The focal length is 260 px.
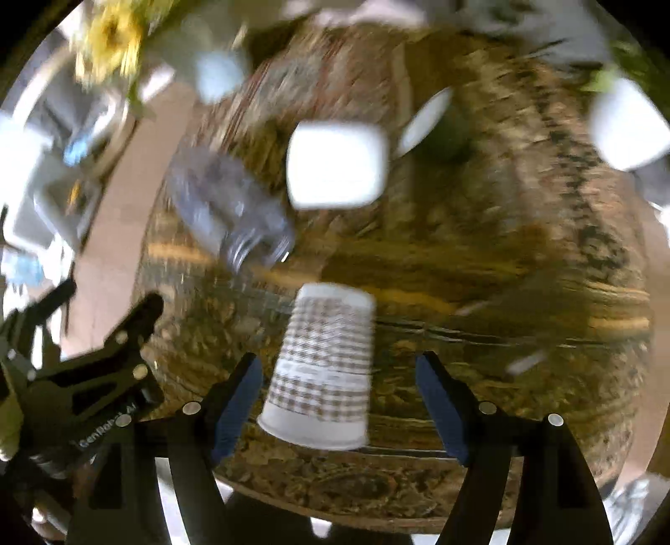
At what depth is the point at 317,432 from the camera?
0.126 m

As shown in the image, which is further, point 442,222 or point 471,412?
point 442,222

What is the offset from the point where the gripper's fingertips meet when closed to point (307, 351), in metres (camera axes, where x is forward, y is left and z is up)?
(0.015, 0.019, 0.000)

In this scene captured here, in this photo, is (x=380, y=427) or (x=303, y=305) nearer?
(x=303, y=305)

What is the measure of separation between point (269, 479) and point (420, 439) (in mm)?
142

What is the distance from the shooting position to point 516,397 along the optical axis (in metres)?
0.169

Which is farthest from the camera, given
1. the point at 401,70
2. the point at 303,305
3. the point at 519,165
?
the point at 401,70

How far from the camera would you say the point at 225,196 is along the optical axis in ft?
0.541

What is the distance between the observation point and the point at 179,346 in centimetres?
22.0

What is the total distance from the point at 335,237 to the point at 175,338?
0.619ft

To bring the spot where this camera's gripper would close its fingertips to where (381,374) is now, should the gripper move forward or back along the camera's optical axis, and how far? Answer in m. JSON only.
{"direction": "forward", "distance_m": 0.062}

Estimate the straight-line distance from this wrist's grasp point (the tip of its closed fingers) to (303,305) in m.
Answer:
0.044

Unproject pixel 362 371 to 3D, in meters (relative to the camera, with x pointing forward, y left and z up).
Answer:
(0.151, -0.014, -0.051)

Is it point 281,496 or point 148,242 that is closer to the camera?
point 281,496

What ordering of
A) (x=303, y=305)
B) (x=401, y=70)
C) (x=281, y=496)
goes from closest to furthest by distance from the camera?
(x=303, y=305) < (x=281, y=496) < (x=401, y=70)

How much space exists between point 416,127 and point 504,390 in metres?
0.248

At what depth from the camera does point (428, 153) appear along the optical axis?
190 millimetres

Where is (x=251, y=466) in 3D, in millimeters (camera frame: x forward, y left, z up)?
(190, 82, -168)

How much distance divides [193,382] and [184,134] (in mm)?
335

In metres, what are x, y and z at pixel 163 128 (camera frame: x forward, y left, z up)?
(0.298, 0.296, 0.268)

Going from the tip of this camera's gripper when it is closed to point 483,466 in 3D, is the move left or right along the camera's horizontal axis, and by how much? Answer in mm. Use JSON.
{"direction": "right", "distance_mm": 38}

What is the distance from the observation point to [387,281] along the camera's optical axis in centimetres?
20.3

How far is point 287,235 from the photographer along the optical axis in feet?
0.674

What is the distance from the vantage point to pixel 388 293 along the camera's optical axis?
20.1 centimetres

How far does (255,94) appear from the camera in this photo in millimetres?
271

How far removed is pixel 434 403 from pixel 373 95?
31.3 centimetres

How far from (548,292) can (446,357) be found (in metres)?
0.119
